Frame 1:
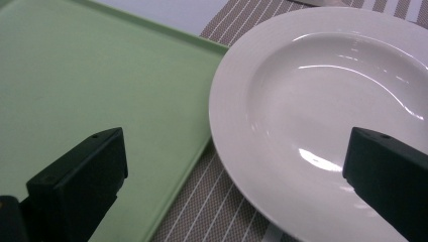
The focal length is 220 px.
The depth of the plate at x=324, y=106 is 20 cm.
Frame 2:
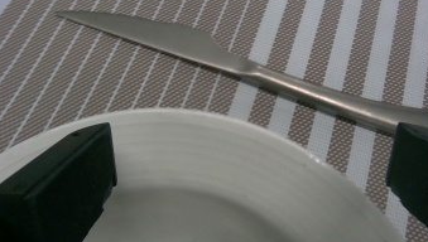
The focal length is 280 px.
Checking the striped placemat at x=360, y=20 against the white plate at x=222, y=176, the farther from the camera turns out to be the striped placemat.
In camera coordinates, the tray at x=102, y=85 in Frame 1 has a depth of 24 cm.
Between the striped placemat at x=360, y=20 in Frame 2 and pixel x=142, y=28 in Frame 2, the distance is 14 cm.
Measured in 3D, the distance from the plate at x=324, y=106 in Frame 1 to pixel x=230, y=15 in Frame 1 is 16 cm.
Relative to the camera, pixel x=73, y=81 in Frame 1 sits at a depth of 24 cm.
